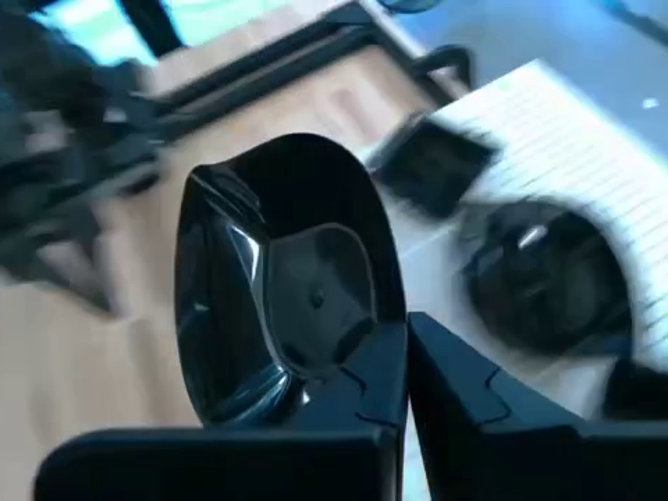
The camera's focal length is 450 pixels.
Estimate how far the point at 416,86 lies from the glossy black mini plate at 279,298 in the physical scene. ~47.0 centimetres
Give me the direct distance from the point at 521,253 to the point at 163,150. Best guess: 50.1 centimetres.
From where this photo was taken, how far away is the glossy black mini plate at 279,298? It's 14.4 centimetres away.
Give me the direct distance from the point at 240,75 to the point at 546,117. They're about 44.7 centimetres apart.
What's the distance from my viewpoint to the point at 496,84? 31.6 centimetres, roughly.
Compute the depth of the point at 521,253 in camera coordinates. Depth: 23.0 centimetres.
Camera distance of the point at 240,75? About 61.7 centimetres from the camera.
